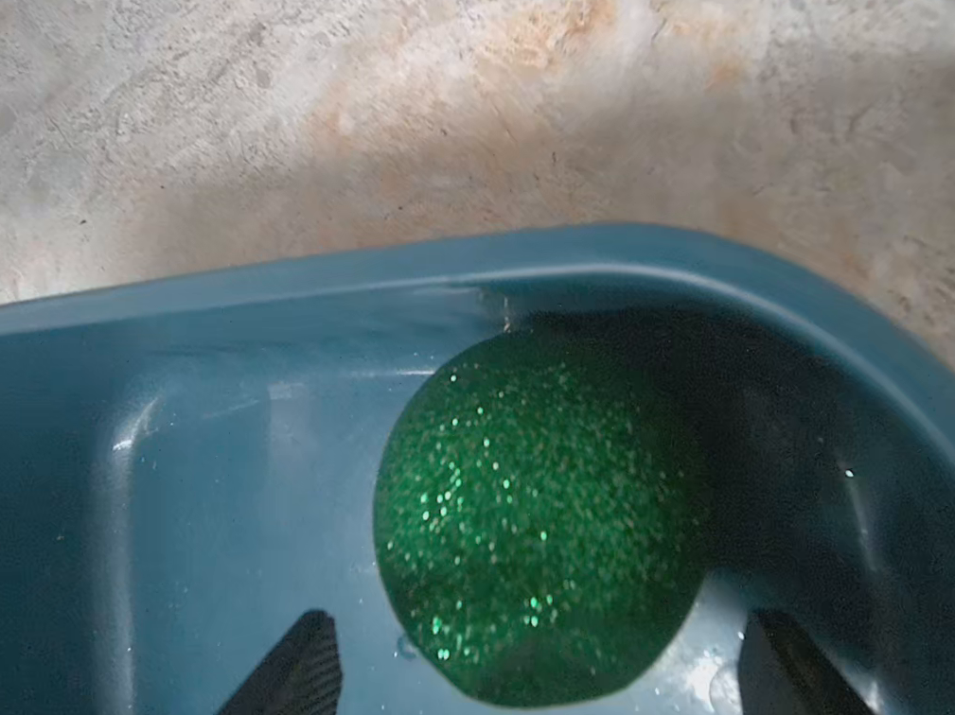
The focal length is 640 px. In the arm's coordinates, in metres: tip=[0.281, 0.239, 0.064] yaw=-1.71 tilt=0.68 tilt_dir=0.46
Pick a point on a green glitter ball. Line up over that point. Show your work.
Green glitter ball: at (532, 519)
Spot straight below the gripper: (545, 633)
Error right in the picture ≈ -0.002 m
Error up in the picture ≈ 0.015 m
Picture right, in the arm's axes = (cos(yaw), sin(yaw)) = (cos(-1.71), sin(-1.71)) = (-0.139, -0.990)
Picture up, in the arm's axes = (-sin(yaw), cos(yaw)) = (0.990, -0.139)
Move = error right * picture right + error up * picture up = -0.002 * (-0.139, -0.990) + 0.015 * (0.990, -0.139) = (0.015, 0.000) m
Target = tip + move = (0.281, 0.239) + (0.015, 0.000) = (0.296, 0.239) m
Distance to move = sqrt(0.015^2 + 0.000^2) = 0.015 m
Lined up to begin with (within 0.02 m)? 0.015 < 0.02, so yes
